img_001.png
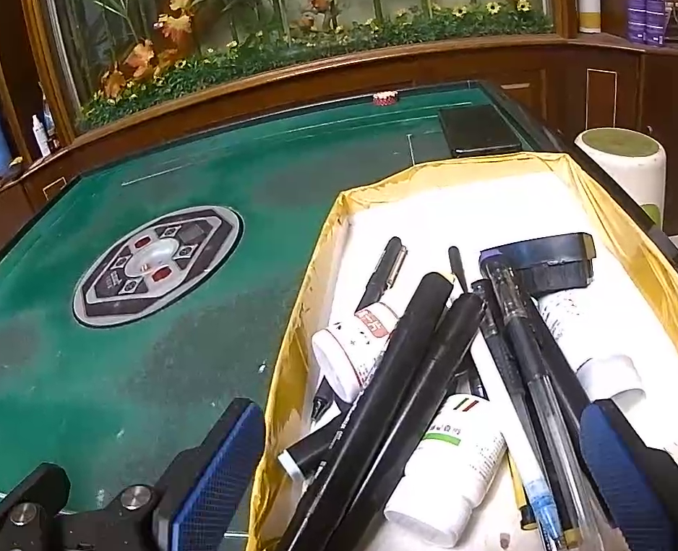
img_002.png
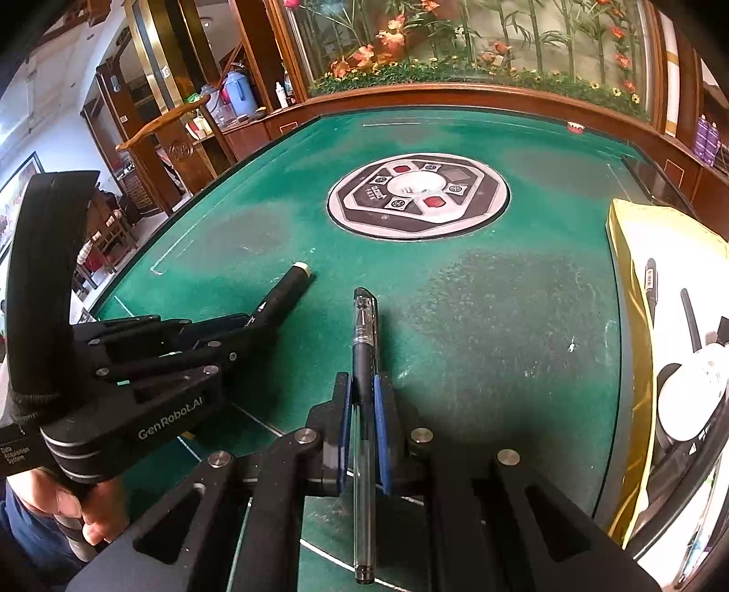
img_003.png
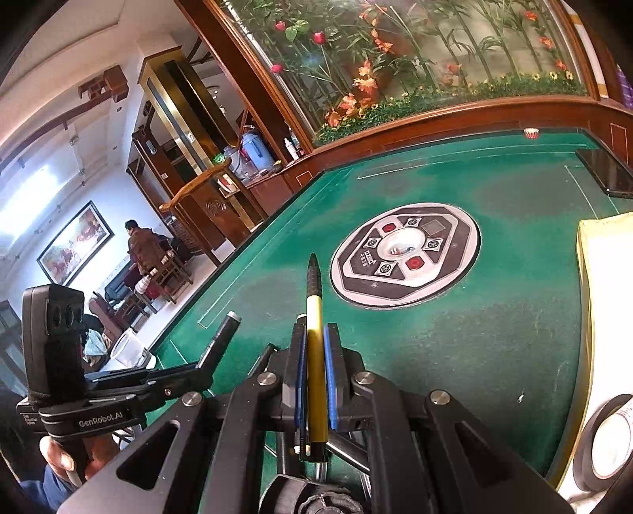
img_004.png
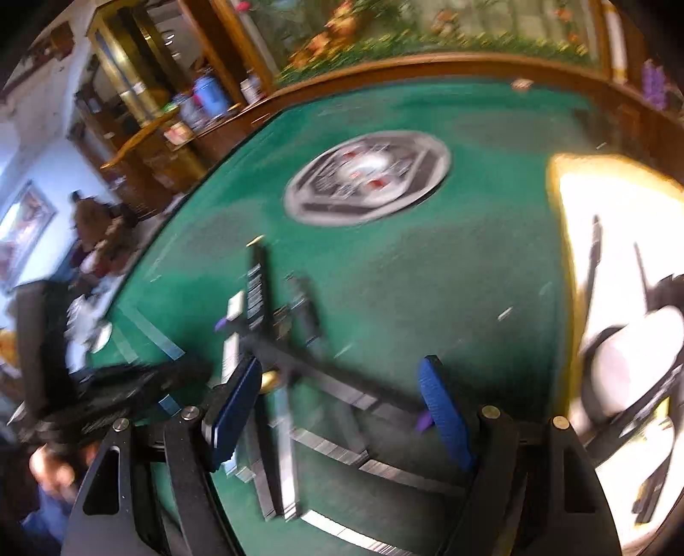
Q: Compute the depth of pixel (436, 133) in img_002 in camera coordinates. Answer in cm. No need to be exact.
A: roughly 39 centimetres
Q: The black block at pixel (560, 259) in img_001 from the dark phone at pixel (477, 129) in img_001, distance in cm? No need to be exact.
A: roughly 33 centimetres
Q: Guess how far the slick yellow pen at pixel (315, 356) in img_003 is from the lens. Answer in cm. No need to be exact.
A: roughly 11 centimetres
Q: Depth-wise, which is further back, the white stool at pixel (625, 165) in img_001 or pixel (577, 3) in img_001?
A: pixel (577, 3) in img_001
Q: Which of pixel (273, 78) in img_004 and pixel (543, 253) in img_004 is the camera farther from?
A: pixel (273, 78) in img_004
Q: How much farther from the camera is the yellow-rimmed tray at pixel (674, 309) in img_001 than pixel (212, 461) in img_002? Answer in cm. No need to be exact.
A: 10 centimetres
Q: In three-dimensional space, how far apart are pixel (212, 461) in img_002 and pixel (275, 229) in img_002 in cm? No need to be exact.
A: roughly 25 centimetres
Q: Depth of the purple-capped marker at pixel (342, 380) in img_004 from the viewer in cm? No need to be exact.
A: roughly 14 centimetres
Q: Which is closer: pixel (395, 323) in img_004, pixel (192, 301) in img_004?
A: pixel (395, 323) in img_004
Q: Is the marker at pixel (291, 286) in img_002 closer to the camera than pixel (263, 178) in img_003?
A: yes
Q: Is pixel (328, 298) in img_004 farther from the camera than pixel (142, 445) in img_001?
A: no
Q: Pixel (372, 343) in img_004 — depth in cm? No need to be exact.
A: roughly 16 centimetres
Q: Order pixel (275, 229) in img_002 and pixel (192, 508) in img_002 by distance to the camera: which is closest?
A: pixel (192, 508) in img_002
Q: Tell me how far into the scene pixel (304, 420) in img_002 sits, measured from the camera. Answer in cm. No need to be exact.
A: roughly 14 centimetres
